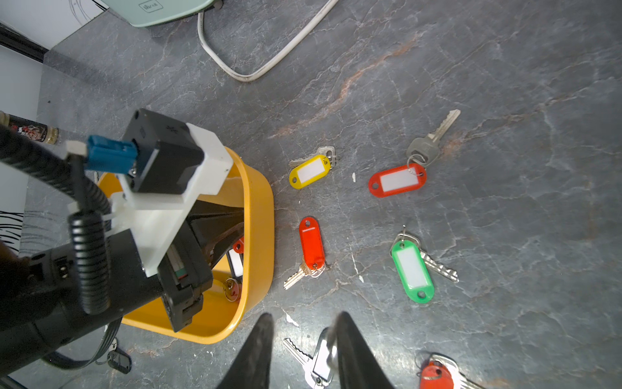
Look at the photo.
<question>How wide does the red-tagged key seen at (394, 181) measure? Answer in cm. Answer in JSON.</question>
<answer>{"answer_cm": 2.2}</answer>
<question>Which has the lower depth value, the black tag seen at (120, 361) or the red-tagged key seen at (394, 181)? Answer in JSON.</question>
<answer>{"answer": "red-tagged key"}</answer>
<question>Distance of the yellow-tagged key seen at (314, 169) from the lens? Answer in cm. Answer in JSON.</question>
<answer>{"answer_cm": 22.9}</answer>
<question>In this picture, how far from the camera is the red plastic tag seen at (309, 227)? Answer in cm. Answer in JSON.</question>
<answer>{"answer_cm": 22.5}</answer>
